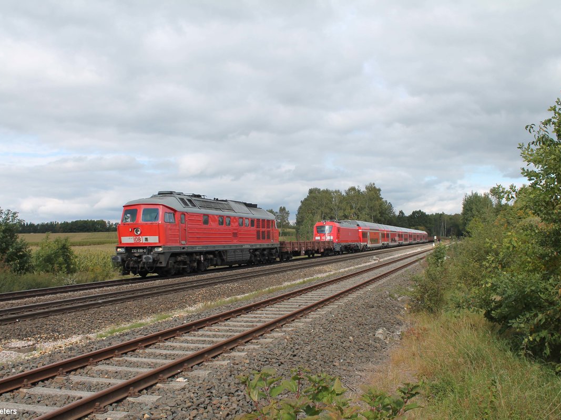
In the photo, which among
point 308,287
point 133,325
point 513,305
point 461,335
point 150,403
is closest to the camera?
point 150,403

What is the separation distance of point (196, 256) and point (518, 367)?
58.5 feet

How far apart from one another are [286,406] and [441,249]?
10995mm

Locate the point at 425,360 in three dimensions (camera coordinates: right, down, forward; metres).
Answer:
(2.25, 2.34, 6.66)

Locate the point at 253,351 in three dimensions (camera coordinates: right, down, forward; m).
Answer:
(-0.43, 2.31, 7.01)

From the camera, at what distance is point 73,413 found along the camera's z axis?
458 centimetres

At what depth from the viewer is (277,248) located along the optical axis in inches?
1242

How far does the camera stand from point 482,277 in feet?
33.3

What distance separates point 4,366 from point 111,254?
23.6m

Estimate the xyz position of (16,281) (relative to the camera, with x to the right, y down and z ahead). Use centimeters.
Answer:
(-1038, 282, 1704)

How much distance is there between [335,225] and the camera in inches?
1576

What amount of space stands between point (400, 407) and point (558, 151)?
4132 millimetres

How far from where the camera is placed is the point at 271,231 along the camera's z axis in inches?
1199

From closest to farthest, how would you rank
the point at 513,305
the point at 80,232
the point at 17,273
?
the point at 513,305, the point at 17,273, the point at 80,232

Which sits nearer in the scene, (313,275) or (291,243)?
(313,275)

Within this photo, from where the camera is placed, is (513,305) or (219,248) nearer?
(513,305)

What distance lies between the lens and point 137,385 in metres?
5.37

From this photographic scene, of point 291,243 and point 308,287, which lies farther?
point 291,243

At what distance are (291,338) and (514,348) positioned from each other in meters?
3.62

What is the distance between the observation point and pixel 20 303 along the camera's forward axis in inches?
497

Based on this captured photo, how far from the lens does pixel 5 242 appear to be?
1977 cm

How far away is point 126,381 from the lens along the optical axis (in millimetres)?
5318

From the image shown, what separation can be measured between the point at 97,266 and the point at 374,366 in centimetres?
2074
